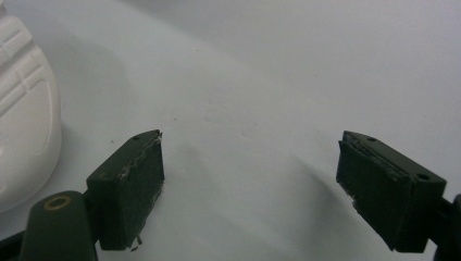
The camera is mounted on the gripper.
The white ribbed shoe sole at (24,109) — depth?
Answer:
Around 77 mm.
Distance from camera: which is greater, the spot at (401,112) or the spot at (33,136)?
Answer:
It's the spot at (401,112).
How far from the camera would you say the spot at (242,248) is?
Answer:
It's 93 mm away.
